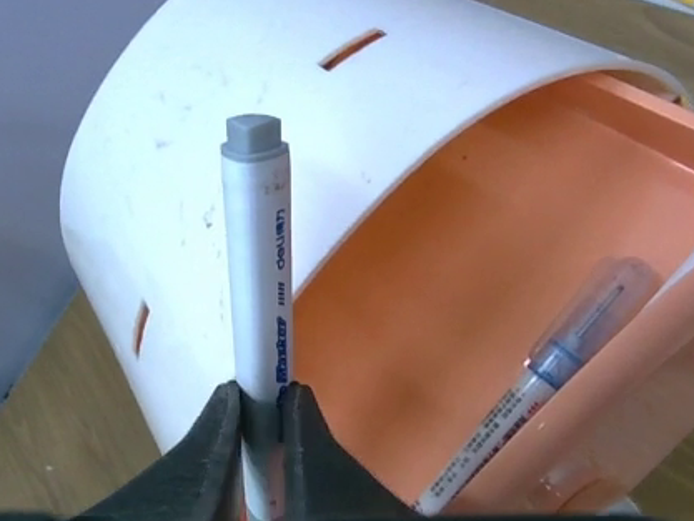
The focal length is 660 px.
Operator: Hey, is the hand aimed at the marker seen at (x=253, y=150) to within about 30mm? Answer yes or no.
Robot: No.
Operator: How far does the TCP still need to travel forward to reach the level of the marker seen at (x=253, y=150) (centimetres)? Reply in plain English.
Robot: The forward distance from the fingertips along the gripper's axis to the marker seen at (x=253, y=150) is 1.3cm.
